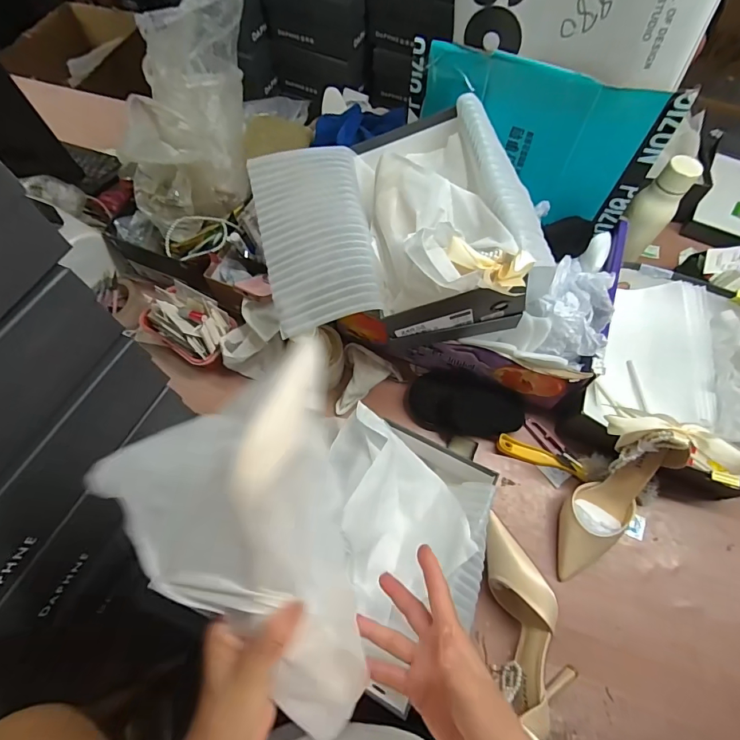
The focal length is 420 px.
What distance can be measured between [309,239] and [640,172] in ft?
1.55

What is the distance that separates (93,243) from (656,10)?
0.86 meters

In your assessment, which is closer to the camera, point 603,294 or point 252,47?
point 603,294

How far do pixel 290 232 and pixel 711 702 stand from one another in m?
0.82

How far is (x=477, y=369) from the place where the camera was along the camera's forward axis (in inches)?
25.39

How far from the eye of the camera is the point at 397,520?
0.58m

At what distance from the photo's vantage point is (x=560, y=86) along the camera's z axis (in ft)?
1.73

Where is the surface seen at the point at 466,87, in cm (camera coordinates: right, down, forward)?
(13.5, -39.6, 58.4)

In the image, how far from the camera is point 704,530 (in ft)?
1.96

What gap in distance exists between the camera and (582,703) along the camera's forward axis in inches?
20.43

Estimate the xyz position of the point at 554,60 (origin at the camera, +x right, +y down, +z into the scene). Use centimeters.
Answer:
(22.9, -38.5, 51.8)

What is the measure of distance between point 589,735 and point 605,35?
32.45 inches

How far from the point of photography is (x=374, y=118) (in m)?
0.75

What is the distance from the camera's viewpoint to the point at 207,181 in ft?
2.23

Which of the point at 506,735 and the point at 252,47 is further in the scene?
the point at 252,47

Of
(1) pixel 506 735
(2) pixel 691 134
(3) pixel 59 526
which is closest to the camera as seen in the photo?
(1) pixel 506 735

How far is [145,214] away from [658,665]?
1.03 meters

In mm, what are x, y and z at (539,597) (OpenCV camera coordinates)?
(208, 279, 510)

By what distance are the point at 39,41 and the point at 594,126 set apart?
209.6cm

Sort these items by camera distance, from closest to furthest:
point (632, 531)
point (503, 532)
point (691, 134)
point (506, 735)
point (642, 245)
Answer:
point (506, 735) < point (503, 532) < point (632, 531) < point (642, 245) < point (691, 134)

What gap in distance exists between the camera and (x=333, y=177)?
1.944 feet

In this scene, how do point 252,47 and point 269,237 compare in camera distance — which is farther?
point 252,47

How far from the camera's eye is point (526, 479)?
639 millimetres
